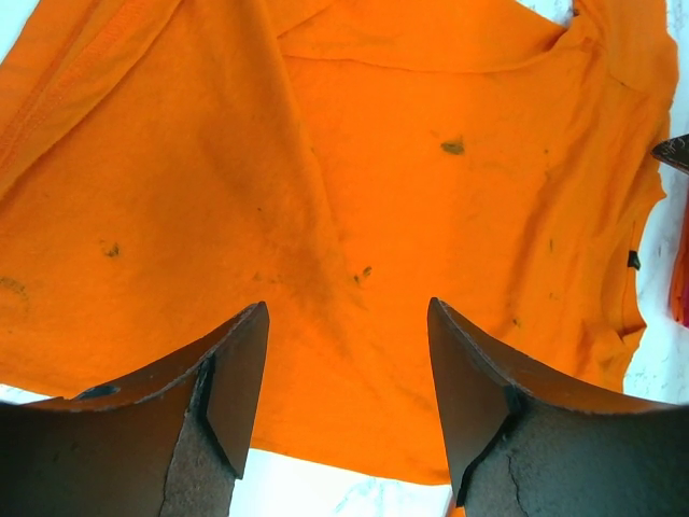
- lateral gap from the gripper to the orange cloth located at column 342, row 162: left by 0.3 cm
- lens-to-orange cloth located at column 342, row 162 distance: 26.6 cm
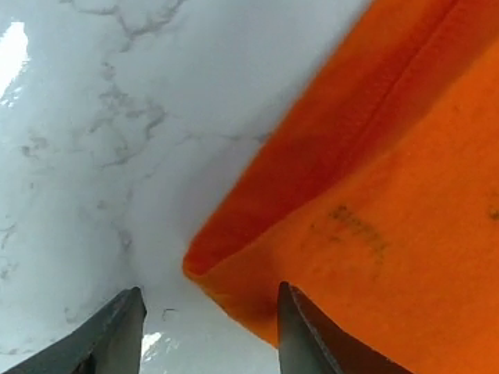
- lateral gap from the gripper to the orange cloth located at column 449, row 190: right by 7.1 cm
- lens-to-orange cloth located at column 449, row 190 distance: 15.9 cm
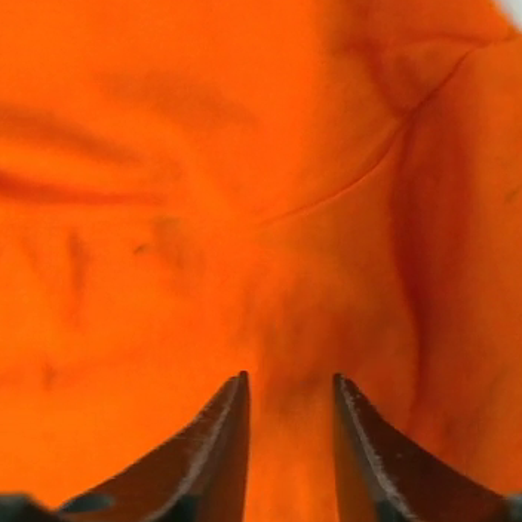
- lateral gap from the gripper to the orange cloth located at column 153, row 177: left by 3.7 cm
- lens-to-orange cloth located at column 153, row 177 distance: 15.8 cm
